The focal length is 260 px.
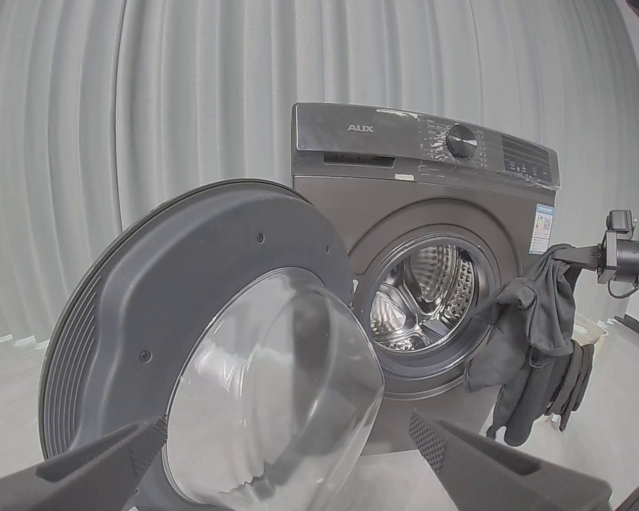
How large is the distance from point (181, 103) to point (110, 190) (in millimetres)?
425

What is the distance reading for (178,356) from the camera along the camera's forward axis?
157mm

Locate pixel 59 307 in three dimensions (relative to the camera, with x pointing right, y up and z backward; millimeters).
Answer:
(-1261, -223, -878)

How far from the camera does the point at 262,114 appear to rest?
870 mm

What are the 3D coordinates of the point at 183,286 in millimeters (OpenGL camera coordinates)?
(-90, -19, -158)

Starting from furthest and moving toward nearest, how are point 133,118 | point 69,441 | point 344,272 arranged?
point 133,118 > point 344,272 > point 69,441

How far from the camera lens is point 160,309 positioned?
14.3 cm

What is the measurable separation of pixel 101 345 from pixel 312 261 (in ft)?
0.755

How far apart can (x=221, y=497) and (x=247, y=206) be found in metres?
0.256

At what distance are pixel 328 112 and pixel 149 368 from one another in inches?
17.20

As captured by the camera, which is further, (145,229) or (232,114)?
(232,114)

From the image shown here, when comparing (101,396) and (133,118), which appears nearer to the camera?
(101,396)

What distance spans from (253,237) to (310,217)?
91mm

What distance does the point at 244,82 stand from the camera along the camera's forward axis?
2.724ft

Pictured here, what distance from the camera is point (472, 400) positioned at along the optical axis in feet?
1.973

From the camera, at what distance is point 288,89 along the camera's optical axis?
860 mm

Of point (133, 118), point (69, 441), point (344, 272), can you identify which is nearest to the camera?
point (69, 441)

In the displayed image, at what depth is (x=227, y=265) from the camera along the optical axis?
19.0cm

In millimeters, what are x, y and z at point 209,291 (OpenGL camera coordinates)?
(-80, -25, -177)

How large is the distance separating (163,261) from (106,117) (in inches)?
41.34

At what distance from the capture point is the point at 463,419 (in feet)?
2.037

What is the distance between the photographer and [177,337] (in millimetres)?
156
